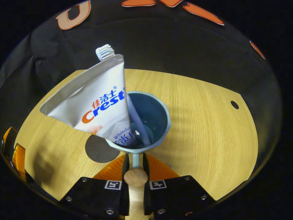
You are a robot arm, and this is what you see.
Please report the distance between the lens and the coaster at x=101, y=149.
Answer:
17.7 centimetres.
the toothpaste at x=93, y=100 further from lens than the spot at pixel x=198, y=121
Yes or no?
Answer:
No.
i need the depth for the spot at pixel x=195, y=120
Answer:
24.0 centimetres.
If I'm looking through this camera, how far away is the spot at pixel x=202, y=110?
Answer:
26.6 centimetres.
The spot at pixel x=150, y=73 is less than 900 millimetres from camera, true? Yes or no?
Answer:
Yes.
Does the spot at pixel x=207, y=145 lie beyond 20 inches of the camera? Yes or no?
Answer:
No.
